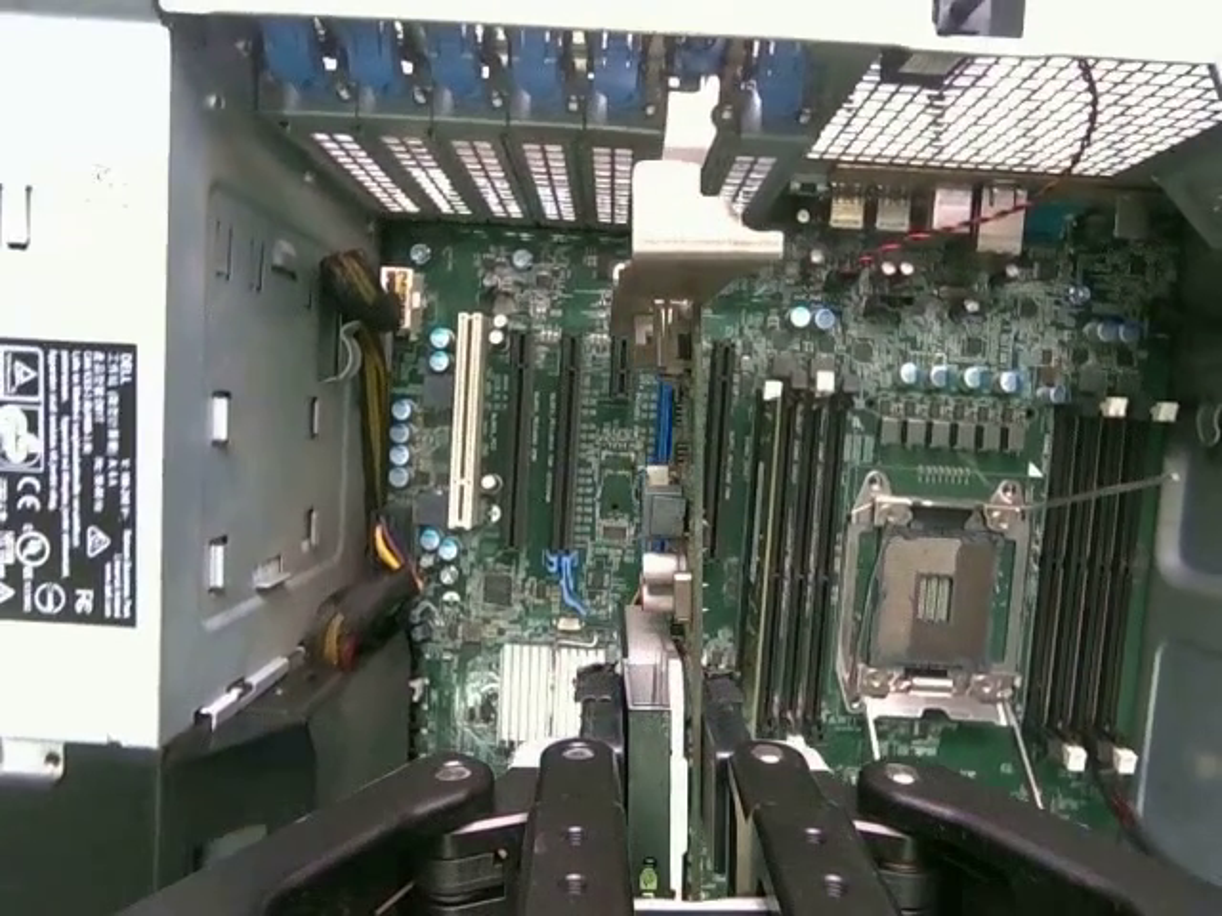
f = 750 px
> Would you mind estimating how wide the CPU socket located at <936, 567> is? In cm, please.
The CPU socket located at <936, 567>: about 7.7 centimeters.
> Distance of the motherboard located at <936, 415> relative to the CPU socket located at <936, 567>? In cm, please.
Around 6.3 centimeters, point to point.
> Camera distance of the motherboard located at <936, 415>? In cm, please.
It's about 30.7 centimeters away.
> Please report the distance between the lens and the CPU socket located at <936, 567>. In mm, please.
Looks like 310 millimeters.
